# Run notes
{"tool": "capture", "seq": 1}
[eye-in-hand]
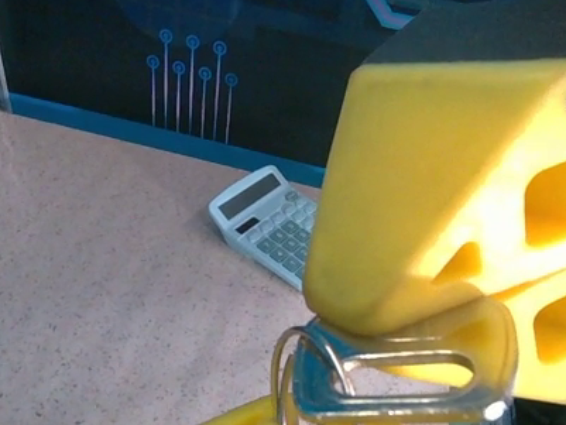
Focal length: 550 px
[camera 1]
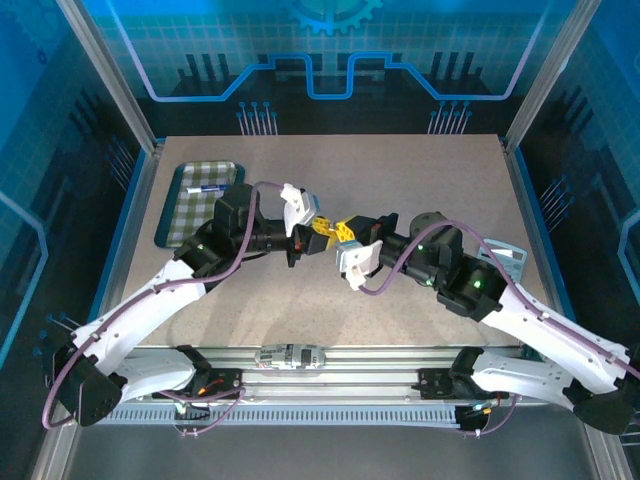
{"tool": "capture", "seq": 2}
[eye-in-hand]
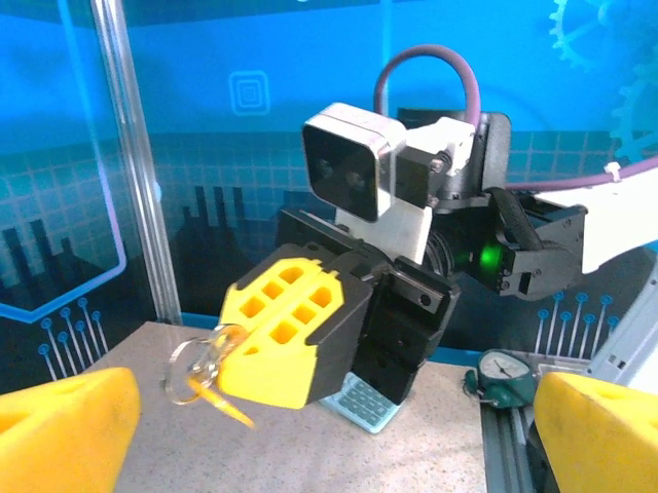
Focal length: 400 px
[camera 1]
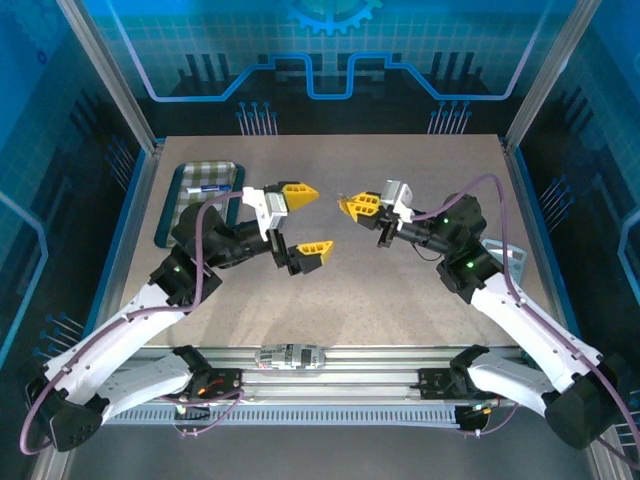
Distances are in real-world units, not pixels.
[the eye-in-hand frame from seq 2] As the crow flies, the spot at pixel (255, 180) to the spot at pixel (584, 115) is 22 inches.
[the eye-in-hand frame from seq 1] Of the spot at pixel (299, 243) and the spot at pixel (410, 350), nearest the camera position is the spot at pixel (410, 350).
